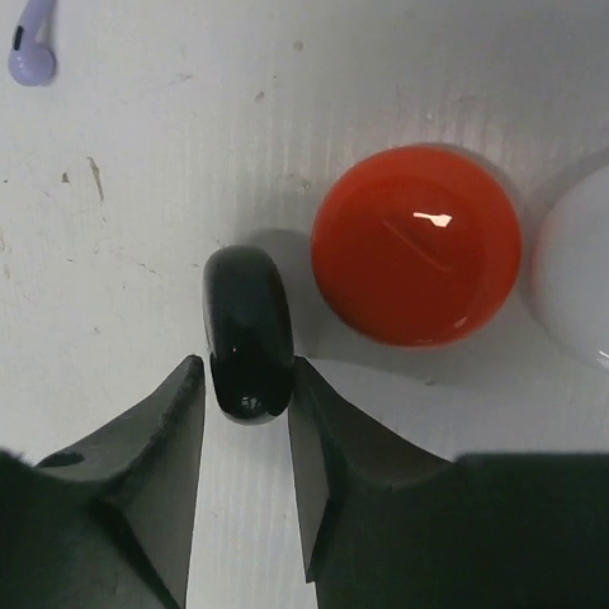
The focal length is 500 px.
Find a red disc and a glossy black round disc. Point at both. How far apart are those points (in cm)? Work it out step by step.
Red disc: pixel (415, 244), depth ≈ 11.1 cm
Glossy black round disc: pixel (248, 331), depth ≈ 12.9 cm
Difference in the image plane ≈ 4.3 cm
Depth difference = 12.9 - 11.1 = 1.8 cm
Distance = sqrt(difference in the image plane^2 + depth difference^2) = sqrt(4.3^2 + 1.8^2) = 4.7 cm
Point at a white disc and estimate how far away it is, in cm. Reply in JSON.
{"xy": [605, 273], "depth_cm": 9.6}
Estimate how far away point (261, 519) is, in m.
0.186
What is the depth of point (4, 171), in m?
0.202
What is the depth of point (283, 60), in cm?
13.4
